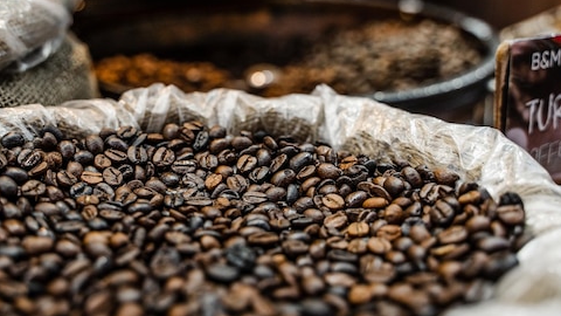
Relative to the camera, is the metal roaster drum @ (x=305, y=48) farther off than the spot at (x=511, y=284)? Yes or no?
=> Yes.
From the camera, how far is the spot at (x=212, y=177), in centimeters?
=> 80.4cm.
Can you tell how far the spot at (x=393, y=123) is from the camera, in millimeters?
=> 833mm.
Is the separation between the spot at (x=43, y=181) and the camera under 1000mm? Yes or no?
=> Yes.
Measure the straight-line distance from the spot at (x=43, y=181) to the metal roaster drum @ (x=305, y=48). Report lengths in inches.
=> 18.2in.
